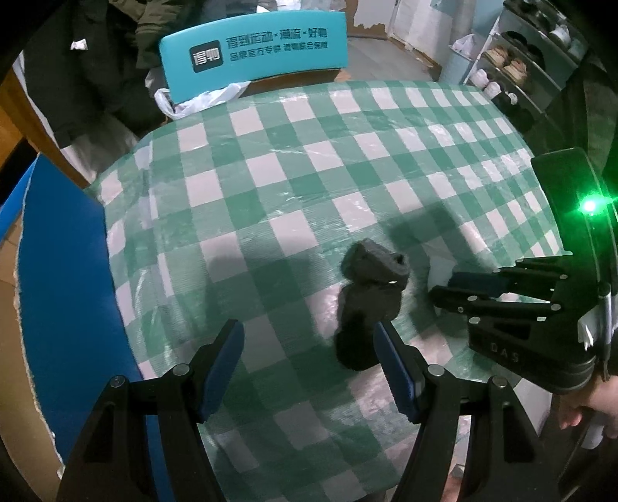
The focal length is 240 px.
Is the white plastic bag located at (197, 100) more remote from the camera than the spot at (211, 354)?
yep

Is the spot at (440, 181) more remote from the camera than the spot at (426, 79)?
nope

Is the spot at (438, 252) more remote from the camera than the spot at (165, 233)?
yep

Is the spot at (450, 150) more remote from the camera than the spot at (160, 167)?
yep

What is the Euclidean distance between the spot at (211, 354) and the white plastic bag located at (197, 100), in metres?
0.403 metres

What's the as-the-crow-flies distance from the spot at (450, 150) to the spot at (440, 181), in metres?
0.067 metres

